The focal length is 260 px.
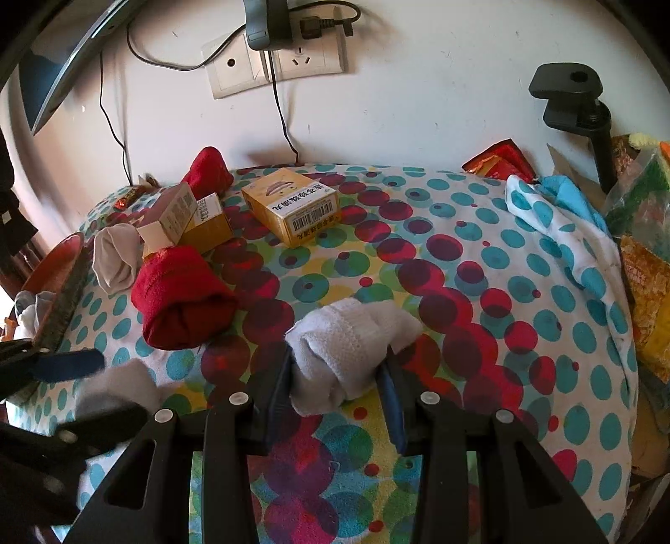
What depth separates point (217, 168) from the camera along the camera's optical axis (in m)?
0.257

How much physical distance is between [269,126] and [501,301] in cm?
30.9

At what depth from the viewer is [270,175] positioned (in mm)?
228

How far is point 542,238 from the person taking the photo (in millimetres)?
170

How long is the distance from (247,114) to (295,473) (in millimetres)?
355

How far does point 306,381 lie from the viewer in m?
0.090

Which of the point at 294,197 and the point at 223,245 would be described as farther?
the point at 223,245

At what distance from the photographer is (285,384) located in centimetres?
9.1

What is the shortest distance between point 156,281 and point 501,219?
27.1 centimetres

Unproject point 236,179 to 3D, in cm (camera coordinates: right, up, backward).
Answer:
(-13.0, 13.8, -30.5)

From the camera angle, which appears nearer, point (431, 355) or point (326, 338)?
point (326, 338)

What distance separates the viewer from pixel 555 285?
138mm

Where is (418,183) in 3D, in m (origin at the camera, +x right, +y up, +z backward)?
(0.087, 0.103, -0.241)

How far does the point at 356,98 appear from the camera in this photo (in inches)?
8.88

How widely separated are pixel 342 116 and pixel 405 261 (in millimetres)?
192

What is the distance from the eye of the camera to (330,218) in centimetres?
20.3

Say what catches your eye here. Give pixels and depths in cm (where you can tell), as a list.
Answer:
- black clamp (574,100)
- rolled white sock (347,342): 9.0 cm
- blue-white cloth (557,226)

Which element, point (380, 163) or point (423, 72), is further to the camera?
point (380, 163)
